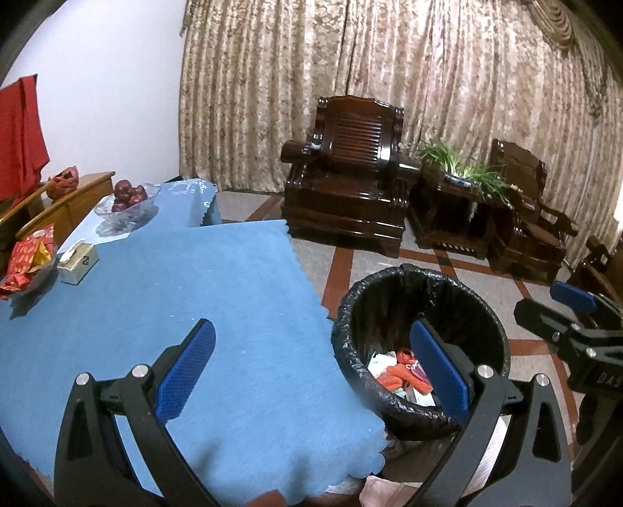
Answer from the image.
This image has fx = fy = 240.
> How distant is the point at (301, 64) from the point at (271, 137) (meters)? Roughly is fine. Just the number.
0.78
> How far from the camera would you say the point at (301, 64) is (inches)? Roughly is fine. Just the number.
63
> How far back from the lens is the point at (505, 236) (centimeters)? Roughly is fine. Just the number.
135
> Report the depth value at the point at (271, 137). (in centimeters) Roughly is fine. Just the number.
207
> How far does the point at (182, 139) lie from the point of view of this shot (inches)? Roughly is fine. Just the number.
84
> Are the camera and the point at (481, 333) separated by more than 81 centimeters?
nope
